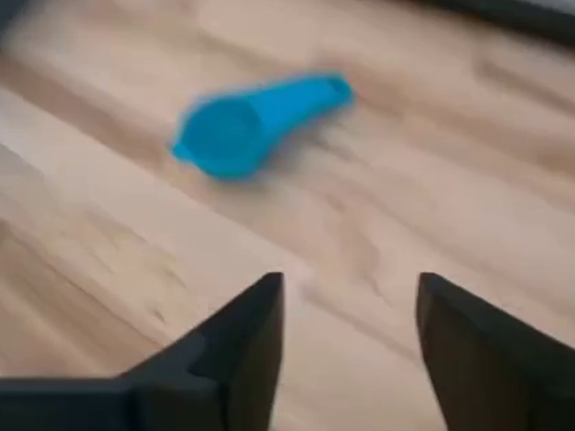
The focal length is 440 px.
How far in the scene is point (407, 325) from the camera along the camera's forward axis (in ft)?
0.863

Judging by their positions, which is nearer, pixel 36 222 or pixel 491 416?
pixel 491 416

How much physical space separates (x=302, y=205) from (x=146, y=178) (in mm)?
129

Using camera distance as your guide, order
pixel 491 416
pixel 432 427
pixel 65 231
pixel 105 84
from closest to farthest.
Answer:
pixel 491 416
pixel 432 427
pixel 65 231
pixel 105 84

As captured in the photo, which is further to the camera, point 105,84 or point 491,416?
point 105,84

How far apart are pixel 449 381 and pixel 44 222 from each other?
353 mm

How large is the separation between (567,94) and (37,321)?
16.00 inches

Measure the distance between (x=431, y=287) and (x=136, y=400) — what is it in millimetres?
73

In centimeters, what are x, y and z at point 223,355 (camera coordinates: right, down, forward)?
(-0.9, 2.1, 6.6)

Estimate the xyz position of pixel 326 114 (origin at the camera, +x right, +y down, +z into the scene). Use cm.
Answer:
(3.0, -7.5, 33.2)

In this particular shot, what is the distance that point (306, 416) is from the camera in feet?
0.848

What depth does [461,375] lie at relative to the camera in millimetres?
79

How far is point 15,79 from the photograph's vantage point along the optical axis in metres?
0.429

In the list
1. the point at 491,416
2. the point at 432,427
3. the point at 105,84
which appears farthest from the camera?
the point at 105,84

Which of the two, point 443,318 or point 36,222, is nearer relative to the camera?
point 443,318

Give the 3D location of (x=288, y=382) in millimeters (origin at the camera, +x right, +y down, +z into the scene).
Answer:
(1, 102, 268)

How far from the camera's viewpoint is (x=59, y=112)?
39.9cm

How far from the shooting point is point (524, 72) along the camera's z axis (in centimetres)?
30.6

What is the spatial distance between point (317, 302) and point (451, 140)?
5.69 inches

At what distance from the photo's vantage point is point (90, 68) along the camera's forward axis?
411mm

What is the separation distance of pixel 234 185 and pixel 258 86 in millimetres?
88

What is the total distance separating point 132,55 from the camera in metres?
0.405

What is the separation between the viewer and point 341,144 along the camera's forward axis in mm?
319
